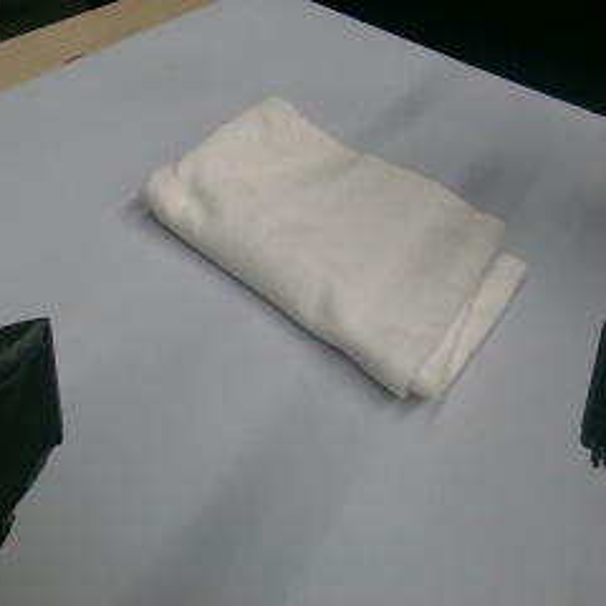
### how long is the thing, the towel
Report lengths in inches. Digits only.
7.6

### What is the depth value of the towel? Report lengths in inches. Digits only.
11.9

